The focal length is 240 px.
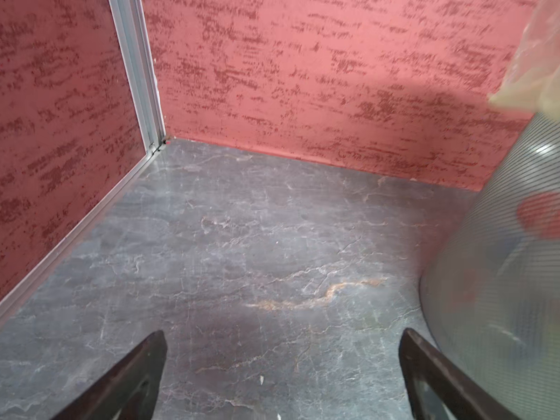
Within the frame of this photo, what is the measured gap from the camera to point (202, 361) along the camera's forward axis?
214 mm

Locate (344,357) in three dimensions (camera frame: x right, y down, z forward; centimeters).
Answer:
(6.4, 13.5, 23.1)

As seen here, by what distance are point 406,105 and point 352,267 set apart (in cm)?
30.4

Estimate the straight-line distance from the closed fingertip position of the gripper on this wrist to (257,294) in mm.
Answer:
177

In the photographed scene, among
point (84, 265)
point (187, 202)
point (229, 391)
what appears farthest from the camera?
point (187, 202)

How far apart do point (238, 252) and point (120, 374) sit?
232 mm

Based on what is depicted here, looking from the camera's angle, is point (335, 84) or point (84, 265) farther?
point (335, 84)

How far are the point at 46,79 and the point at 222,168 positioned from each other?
24.0 cm

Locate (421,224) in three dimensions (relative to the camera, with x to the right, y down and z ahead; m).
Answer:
(0.235, 0.023, 0.390)

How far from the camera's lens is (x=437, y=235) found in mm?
378

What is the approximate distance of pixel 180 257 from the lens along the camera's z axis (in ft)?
0.943

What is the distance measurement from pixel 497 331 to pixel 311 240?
0.665ft

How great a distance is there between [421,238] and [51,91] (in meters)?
0.536

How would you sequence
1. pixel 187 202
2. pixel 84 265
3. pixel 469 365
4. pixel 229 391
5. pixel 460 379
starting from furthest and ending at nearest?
pixel 187 202 > pixel 84 265 > pixel 469 365 > pixel 229 391 > pixel 460 379

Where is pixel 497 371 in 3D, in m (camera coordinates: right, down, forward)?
(0.189, 0.131, 0.203)

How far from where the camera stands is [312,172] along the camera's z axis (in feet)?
1.506

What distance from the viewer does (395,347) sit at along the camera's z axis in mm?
244

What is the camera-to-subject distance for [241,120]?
47.9 cm

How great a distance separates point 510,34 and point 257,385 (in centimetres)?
55.1

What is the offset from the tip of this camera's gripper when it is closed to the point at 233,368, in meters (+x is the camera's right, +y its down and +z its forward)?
(-0.042, 0.083, 0.118)

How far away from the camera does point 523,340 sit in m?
0.182

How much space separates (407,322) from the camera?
0.265 metres

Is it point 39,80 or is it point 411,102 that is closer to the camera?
point 39,80

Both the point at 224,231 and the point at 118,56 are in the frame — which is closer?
the point at 224,231

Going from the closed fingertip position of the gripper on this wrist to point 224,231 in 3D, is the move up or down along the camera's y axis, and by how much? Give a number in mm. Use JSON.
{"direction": "up", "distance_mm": 23}

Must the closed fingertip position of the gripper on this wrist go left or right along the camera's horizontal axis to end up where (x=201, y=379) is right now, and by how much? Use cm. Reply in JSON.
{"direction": "left", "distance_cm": 6.7}

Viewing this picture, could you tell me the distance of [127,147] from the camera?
444mm
